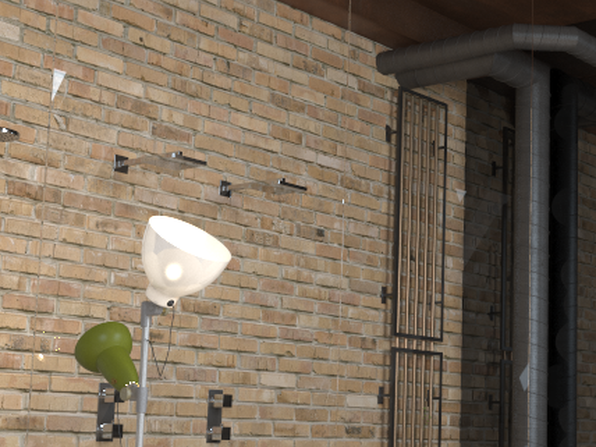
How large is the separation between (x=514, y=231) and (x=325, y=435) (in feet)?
5.46

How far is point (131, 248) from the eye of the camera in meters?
4.21

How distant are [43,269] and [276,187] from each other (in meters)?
1.09

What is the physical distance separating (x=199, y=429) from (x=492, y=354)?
184cm

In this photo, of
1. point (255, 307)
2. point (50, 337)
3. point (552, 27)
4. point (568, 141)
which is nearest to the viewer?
point (50, 337)

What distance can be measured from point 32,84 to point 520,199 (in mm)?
2334

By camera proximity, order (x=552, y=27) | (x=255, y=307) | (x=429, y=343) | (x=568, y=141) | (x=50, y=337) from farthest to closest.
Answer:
1. (x=568, y=141)
2. (x=552, y=27)
3. (x=429, y=343)
4. (x=255, y=307)
5. (x=50, y=337)

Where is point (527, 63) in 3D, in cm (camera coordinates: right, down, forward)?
(115, -81, 615)

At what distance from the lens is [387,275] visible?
5.19 m

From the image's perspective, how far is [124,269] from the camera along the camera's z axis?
13.7 feet

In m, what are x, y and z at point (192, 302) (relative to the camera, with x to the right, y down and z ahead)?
(-0.36, 0.28, 4.38)

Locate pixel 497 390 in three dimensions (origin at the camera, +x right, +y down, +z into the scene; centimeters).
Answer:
(93, 78, 572)

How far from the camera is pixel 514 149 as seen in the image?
6001 mm

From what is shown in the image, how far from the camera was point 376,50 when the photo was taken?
527 centimetres

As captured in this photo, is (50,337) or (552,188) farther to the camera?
(552,188)

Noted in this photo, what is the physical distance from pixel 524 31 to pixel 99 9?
8.74 ft

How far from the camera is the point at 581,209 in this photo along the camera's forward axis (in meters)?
6.89

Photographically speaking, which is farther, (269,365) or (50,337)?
(269,365)

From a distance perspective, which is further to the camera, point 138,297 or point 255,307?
point 255,307

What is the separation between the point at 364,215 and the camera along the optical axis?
5.11 m

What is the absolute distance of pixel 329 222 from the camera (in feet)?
16.2

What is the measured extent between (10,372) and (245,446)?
1.13 metres

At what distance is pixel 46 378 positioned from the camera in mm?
3917
